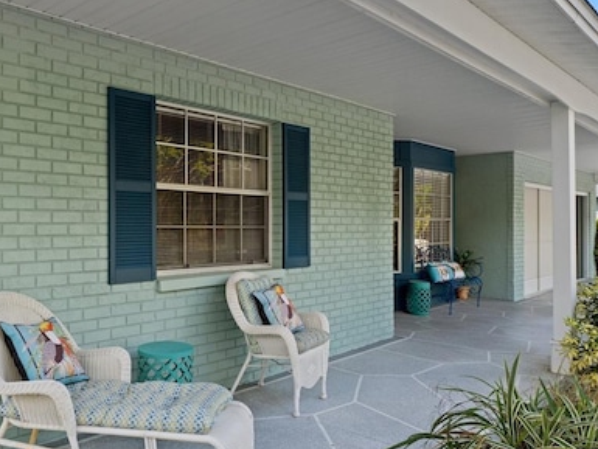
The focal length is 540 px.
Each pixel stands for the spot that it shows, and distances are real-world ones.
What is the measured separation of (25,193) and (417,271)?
268 inches

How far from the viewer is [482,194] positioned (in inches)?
407

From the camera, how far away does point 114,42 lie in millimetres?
3665

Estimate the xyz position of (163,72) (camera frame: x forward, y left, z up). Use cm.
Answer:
(400, 103, 116)

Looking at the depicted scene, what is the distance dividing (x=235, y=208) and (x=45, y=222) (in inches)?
74.8

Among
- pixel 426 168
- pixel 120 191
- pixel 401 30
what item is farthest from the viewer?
pixel 426 168

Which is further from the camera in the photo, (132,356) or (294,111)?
(294,111)

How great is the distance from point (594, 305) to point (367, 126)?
9.31 ft

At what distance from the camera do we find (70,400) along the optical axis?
2.55m

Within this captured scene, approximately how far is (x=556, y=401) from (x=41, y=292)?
2.98m

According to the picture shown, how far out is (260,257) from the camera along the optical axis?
512cm

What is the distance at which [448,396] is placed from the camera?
174 inches

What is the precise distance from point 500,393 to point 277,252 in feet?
8.62

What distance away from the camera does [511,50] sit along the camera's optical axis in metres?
4.05

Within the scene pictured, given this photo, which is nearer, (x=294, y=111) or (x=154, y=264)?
(x=154, y=264)

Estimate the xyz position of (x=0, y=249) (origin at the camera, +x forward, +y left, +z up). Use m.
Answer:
(3.05, 1.78, -0.15)

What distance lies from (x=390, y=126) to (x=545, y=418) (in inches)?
181

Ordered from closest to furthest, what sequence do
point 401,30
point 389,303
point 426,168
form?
point 401,30 → point 389,303 → point 426,168

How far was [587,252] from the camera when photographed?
1392cm

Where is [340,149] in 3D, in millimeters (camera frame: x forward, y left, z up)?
(5864, -430, 799)

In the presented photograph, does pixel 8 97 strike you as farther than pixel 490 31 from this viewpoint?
No

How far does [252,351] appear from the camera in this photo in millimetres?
4222

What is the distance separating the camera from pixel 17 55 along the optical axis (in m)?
3.14
